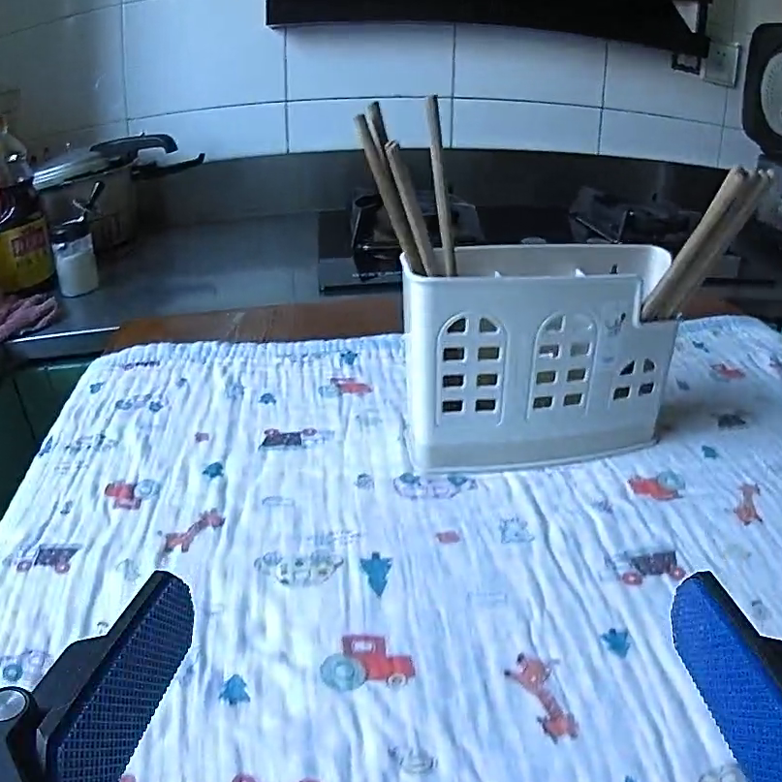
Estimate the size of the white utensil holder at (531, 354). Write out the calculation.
True span ≈ 15.8 cm
Opposite edges: (537, 244), (546, 465)
Span in pixels = √((546 - 537)² + (465 - 244)²) = 221 px
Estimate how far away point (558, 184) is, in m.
1.19
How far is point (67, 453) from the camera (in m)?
0.42
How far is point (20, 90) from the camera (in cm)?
87.9
